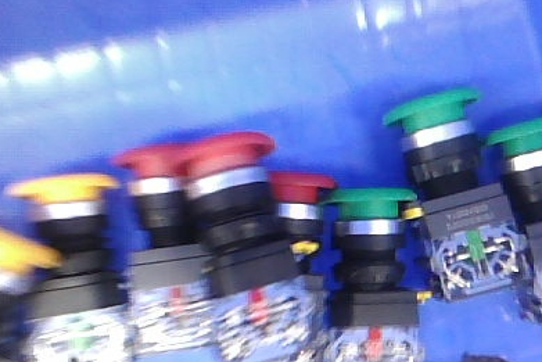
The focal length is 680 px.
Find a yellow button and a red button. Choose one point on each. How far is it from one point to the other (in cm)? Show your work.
Yellow button: at (71, 187), depth ≈ 24.6 cm
Red button: at (221, 153), depth ≈ 22.9 cm
Difference in the image plane ≈ 5.6 cm
Depth difference = 24.6 − 22.9 = 1.7 cm
Straight-line distance = √(difference in the image plane² + depth difference²) = √(5.6² + 1.7²) = 5.9 cm
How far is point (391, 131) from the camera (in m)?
0.28
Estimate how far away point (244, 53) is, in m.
0.28
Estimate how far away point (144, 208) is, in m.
0.25
